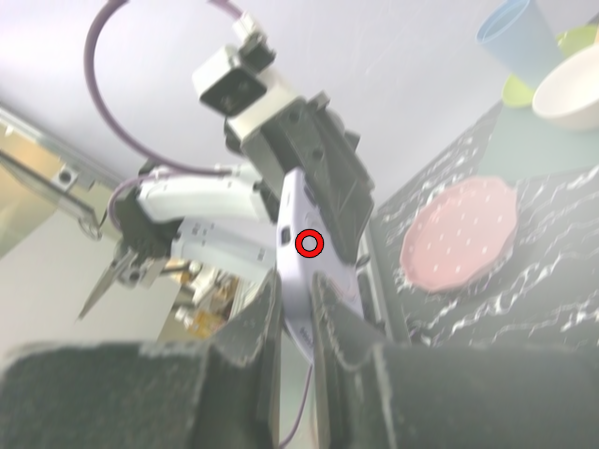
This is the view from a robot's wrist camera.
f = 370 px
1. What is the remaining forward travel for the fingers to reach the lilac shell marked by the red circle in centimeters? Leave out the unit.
3.5
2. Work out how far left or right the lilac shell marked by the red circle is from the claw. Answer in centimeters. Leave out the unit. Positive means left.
-0.5
